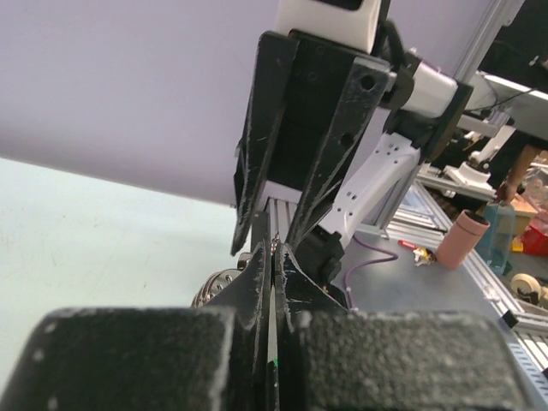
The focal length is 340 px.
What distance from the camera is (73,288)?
1.546ft

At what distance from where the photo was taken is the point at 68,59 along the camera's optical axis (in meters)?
0.651

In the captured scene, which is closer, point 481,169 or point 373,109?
point 373,109

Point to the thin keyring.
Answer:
[275,249]

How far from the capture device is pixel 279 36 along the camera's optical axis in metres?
0.179

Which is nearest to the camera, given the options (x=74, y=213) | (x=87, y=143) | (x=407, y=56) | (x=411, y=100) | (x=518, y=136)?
(x=407, y=56)

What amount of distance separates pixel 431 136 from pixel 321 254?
241mm

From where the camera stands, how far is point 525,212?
8.736 ft

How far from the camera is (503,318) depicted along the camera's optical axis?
2.268ft

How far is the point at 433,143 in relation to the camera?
49.9 cm

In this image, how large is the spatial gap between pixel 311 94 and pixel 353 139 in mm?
38

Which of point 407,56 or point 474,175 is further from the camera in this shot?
point 474,175

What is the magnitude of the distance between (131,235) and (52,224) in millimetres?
127

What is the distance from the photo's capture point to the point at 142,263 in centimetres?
54.7

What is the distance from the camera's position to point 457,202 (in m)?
1.382

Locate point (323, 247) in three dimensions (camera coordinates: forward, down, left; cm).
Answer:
(48.4, 5.6, -6.7)

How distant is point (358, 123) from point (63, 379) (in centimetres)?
17.8

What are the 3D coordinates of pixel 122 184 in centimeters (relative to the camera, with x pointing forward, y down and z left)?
(71.6, -5.1, 33.2)
